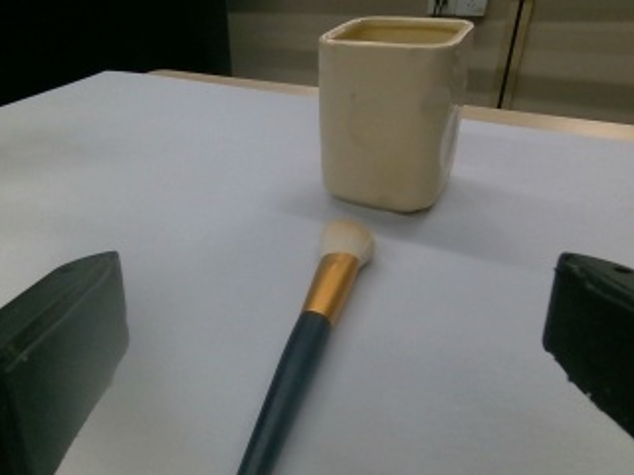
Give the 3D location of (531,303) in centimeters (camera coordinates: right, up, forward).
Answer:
(11.0, -3.4, 22.5)

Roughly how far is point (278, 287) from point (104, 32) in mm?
1163

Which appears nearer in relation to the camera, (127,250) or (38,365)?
(38,365)

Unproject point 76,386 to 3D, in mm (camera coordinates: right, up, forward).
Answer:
(-40, -25, 68)

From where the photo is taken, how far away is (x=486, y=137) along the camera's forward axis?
0.396 m

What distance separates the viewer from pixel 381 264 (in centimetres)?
25.4

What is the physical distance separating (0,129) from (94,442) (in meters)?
0.448

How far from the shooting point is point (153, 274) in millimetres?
252

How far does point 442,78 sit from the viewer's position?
23.7cm

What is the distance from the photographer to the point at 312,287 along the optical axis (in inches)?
8.68

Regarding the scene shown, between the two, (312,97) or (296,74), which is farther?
(296,74)

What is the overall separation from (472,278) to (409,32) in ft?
0.568

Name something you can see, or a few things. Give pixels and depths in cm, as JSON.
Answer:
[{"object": "cup", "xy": [391, 111], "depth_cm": 25.1}, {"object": "small brush", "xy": [302, 337], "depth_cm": 19.3}]

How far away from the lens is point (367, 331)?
213 mm

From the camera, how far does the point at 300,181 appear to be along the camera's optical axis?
340 mm

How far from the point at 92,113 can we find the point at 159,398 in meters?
0.426

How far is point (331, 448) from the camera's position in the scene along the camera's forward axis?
0.166 metres

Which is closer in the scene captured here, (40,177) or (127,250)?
(127,250)
